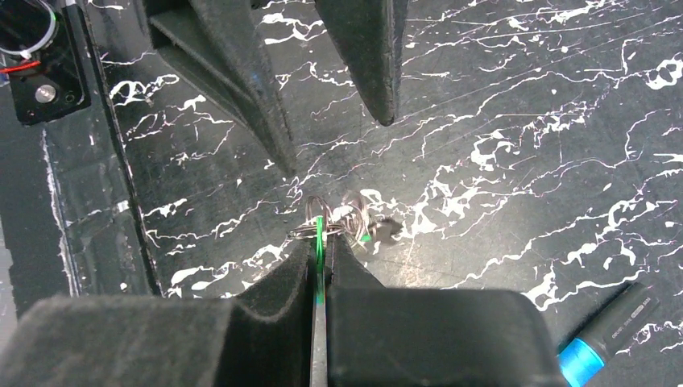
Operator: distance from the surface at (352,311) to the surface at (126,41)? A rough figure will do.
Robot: 439 mm
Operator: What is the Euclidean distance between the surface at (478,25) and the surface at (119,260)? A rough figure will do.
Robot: 417 mm
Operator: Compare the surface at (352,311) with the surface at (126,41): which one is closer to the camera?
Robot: The surface at (352,311)
